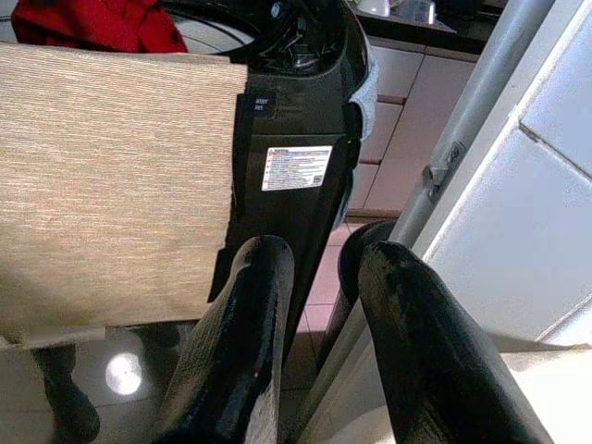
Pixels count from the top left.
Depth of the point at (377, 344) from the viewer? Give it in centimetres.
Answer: Approximately 8.6 cm.
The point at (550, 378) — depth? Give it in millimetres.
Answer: 228 mm, roughly.
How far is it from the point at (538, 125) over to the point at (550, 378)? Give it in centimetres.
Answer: About 16.7 cm apart.
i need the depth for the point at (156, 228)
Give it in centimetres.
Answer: Estimated at 35.1 cm.
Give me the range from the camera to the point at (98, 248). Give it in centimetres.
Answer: Somewhere near 34.5 cm.
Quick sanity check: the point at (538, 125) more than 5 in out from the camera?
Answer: yep
